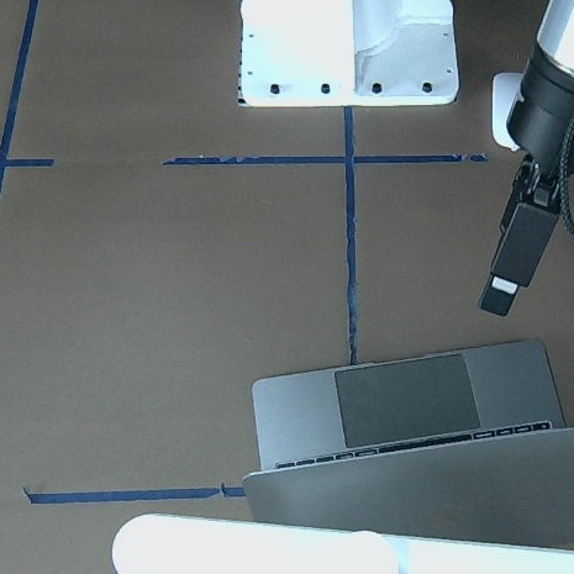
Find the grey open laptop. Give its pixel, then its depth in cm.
(472, 451), 64.1 cm
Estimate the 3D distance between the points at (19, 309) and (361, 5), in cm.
50.3
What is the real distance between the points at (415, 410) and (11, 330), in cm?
42.8
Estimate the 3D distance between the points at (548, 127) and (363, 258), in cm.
43.8
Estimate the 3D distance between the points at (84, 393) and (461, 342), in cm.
38.9
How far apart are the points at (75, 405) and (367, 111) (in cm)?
48.2
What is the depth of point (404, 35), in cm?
105.6
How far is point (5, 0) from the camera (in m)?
1.072
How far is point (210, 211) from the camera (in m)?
0.963
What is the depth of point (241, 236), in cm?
95.3
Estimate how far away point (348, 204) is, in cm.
96.9
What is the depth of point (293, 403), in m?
0.854
